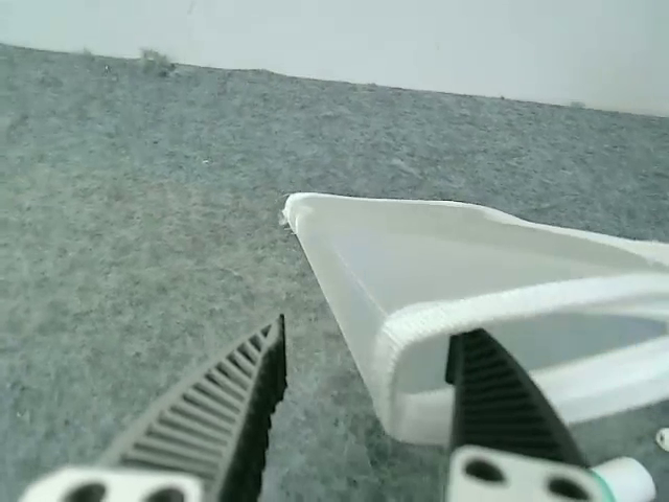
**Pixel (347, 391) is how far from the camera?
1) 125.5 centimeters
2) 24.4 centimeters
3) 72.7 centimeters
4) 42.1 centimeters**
2)

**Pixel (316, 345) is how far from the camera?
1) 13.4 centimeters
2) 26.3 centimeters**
2)

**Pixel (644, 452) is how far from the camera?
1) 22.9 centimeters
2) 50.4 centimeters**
1)

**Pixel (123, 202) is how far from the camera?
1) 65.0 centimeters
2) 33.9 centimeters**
2)

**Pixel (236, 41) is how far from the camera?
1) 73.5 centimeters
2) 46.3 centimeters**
2)

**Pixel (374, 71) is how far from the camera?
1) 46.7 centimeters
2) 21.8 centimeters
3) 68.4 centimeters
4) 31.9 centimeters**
1)

